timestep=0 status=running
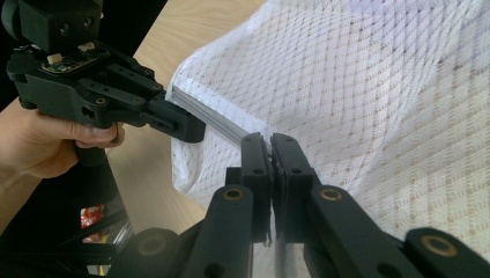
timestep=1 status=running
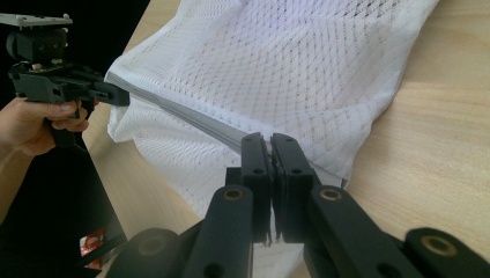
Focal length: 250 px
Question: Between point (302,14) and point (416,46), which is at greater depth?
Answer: point (302,14)

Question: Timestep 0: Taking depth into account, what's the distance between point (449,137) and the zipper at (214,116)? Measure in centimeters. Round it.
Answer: 11 centimeters

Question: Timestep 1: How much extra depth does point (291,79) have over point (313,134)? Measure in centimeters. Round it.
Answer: 4 centimeters

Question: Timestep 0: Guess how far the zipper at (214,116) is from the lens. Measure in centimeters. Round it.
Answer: 14 centimeters

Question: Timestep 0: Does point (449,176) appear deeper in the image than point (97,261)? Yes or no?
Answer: no

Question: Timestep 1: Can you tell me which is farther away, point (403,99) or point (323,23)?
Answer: point (323,23)

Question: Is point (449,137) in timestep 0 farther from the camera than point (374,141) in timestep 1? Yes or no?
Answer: no

